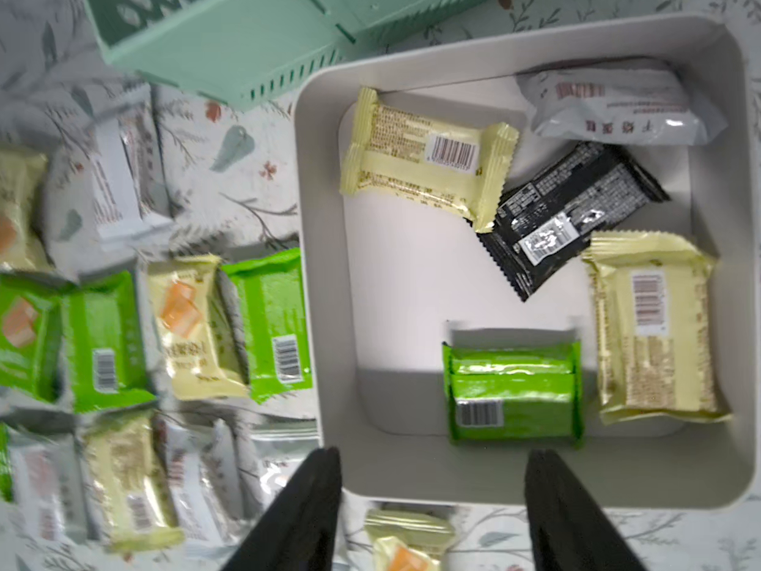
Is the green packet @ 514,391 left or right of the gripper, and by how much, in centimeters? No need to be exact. 4 cm to the right to line up with the green packet @ 514,391.
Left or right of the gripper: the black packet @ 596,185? That's right.
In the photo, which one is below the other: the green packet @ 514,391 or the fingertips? In the photo, the fingertips are below the green packet @ 514,391.
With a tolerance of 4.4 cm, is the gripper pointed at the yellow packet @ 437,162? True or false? True
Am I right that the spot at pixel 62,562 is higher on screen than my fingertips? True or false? False.
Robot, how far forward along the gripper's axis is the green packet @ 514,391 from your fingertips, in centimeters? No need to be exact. Still 10 cm.
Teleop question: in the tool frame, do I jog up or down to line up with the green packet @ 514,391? For pointing at the green packet @ 514,391, the required vertical shift in the tool frame is down.
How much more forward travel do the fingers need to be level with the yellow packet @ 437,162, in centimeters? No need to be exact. Something like 14 cm.
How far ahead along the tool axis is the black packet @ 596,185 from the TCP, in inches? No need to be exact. Around 5 in forward.
